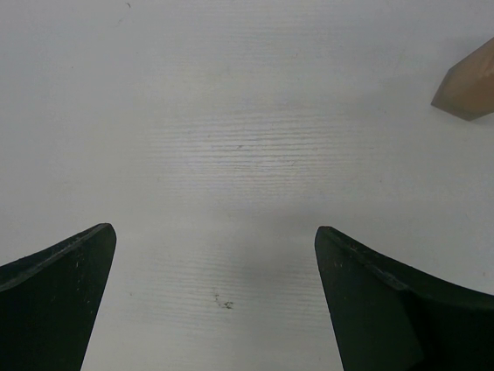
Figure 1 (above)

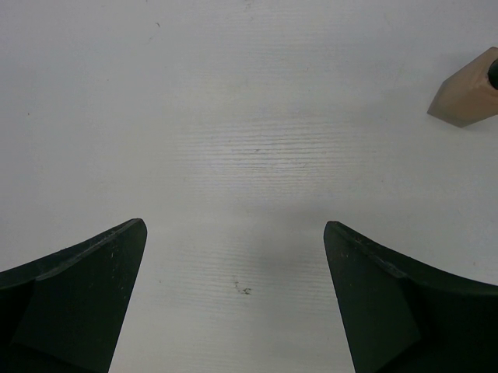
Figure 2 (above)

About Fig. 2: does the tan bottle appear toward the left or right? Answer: right
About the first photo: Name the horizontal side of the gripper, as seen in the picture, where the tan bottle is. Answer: right
